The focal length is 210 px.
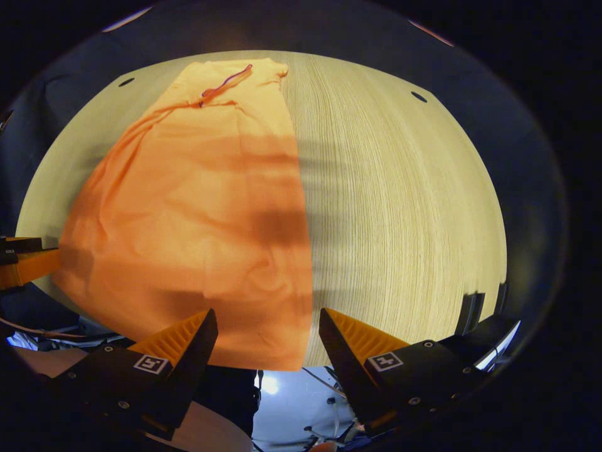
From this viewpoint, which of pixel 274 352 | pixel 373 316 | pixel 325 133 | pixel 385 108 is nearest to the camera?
pixel 274 352

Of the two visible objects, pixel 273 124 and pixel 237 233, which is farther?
pixel 273 124

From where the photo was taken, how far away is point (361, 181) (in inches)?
8.63

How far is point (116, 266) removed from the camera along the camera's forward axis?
13.1cm

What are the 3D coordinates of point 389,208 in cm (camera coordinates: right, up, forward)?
(10.2, 2.3, 21.5)

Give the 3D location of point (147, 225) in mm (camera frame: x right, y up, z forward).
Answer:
(-143, 2, 151)

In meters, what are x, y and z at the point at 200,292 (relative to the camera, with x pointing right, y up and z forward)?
(-0.082, -0.064, 0.146)

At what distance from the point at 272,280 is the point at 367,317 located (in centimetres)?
10.5

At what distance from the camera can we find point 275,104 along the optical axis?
23.7 centimetres

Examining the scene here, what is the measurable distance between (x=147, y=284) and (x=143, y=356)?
0.107 m

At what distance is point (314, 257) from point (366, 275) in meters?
0.057

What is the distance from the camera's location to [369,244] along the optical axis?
196 millimetres

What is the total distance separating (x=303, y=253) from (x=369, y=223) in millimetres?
80

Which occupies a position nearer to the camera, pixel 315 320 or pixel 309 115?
pixel 315 320

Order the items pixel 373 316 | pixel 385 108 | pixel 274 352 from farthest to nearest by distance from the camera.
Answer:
pixel 385 108 → pixel 373 316 → pixel 274 352

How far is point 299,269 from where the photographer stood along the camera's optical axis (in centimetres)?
17.2

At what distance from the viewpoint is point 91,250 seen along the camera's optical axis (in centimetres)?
12.4

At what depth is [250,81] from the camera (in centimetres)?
24.7

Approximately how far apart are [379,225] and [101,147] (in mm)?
405

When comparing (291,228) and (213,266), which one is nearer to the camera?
(213,266)

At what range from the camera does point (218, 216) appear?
0.557ft

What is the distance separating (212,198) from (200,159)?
2.23 inches

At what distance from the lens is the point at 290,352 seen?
14.9cm
